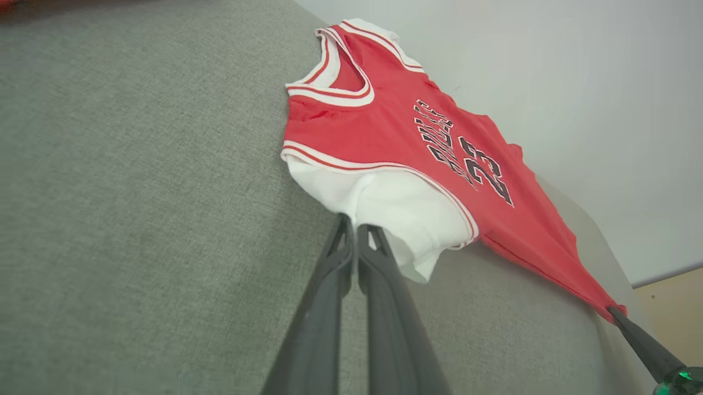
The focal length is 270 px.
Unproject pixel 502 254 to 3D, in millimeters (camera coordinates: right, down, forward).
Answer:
(154, 46, 265)

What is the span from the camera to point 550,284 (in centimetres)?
29.4

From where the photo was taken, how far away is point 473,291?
0.744 feet

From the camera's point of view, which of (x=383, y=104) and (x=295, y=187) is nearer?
(x=295, y=187)

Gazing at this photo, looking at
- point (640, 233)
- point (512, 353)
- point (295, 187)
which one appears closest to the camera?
point (295, 187)

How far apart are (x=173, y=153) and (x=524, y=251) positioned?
310 mm

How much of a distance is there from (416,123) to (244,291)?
0.782 ft

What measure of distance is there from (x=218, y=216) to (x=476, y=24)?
1.930 feet

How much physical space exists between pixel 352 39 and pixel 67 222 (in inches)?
12.91

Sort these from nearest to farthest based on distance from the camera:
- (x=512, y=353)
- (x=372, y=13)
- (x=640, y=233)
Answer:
(x=512, y=353) < (x=372, y=13) < (x=640, y=233)

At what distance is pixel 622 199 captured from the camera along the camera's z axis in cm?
74.4

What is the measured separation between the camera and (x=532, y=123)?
0.620 metres

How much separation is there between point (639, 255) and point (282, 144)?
1354 mm

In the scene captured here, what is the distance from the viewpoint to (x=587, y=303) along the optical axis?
0.303 meters

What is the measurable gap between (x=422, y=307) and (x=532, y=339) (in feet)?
0.443

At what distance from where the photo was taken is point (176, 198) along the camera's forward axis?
0.146 m

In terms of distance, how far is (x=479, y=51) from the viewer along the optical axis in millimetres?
523

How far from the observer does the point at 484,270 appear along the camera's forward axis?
24.5cm

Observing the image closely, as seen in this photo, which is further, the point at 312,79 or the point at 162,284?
the point at 312,79

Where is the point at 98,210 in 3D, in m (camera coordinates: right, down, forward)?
(-0.125, 0.000, 0.127)

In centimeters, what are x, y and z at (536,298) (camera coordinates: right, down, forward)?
(19.4, 9.3, 26.9)

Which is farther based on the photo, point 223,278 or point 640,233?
point 640,233

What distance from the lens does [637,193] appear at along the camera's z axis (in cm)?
72.3
